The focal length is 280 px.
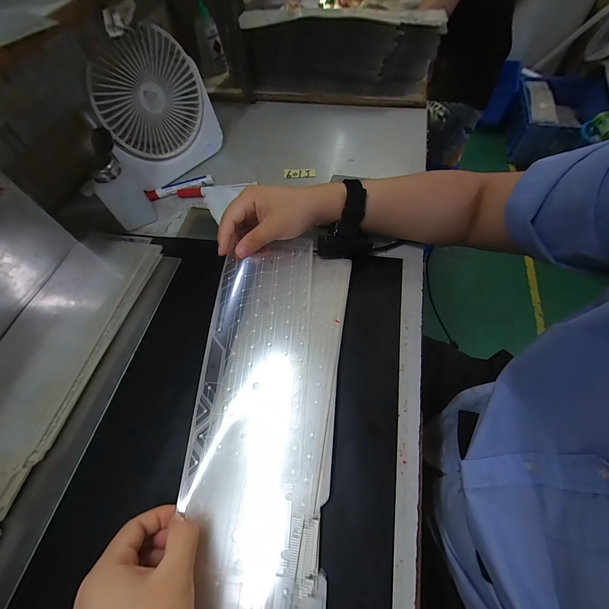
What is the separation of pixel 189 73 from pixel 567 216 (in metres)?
0.54

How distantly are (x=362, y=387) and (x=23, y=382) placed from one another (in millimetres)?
409

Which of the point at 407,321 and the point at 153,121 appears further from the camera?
the point at 153,121

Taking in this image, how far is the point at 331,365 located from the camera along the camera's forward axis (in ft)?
0.99

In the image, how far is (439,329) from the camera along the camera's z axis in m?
0.76

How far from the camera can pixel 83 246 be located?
0.42 metres

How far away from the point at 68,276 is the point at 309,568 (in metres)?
0.46

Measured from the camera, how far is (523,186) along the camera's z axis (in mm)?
295

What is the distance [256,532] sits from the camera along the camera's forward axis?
0.23 metres

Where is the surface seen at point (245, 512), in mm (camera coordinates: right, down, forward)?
(-52, 183, 243)

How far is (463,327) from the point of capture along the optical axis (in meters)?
1.34

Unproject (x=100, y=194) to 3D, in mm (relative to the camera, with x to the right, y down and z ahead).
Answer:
(-296, -161, 403)

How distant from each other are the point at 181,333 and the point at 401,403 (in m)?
0.29

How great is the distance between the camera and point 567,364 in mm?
236

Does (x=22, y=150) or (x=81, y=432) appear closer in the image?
(x=81, y=432)

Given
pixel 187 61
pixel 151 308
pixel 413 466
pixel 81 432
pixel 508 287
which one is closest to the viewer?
pixel 413 466

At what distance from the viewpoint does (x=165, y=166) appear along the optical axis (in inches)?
19.10

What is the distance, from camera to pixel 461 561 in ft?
1.17

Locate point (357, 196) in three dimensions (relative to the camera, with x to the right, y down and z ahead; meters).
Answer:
(0.066, -0.134, 0.342)

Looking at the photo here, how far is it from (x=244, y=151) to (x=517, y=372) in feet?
1.85

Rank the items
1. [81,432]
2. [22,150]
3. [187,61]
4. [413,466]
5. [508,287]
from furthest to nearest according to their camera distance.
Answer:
[508,287] > [22,150] > [187,61] > [81,432] > [413,466]

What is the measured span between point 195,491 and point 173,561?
0.06 metres

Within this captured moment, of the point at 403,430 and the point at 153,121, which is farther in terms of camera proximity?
the point at 153,121
